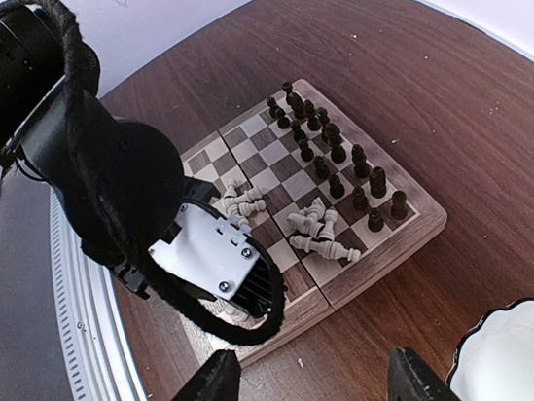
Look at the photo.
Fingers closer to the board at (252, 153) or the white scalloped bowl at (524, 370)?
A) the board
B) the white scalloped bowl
B)
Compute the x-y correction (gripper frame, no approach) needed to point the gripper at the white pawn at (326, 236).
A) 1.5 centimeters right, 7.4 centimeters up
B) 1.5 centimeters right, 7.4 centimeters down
B)
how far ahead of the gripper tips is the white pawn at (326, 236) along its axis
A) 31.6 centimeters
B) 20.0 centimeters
B)
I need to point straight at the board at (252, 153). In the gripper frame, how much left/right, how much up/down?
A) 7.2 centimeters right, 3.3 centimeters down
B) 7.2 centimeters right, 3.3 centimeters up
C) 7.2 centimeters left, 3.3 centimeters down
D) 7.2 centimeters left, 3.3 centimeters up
C)
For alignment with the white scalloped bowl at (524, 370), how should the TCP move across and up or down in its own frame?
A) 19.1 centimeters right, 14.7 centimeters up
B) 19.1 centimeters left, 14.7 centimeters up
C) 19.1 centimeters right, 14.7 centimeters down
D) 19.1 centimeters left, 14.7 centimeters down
C)
